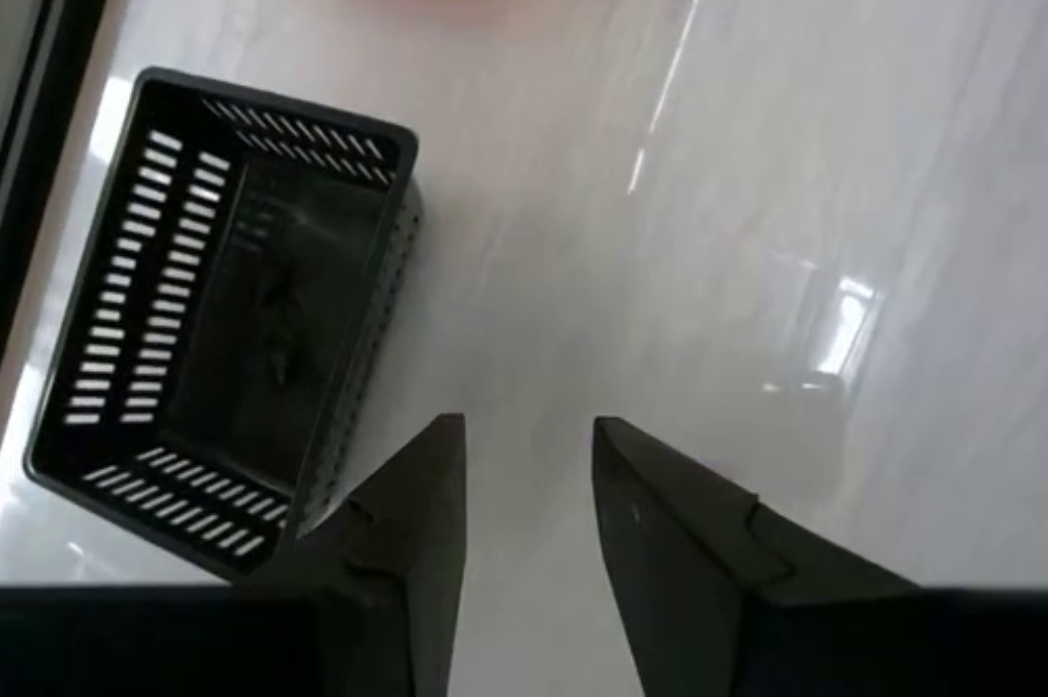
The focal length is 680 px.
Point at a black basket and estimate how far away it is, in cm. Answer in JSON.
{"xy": [262, 209], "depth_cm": 27.9}
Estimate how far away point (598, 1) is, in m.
0.250
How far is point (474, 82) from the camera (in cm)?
26.2
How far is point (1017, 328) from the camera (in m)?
0.206
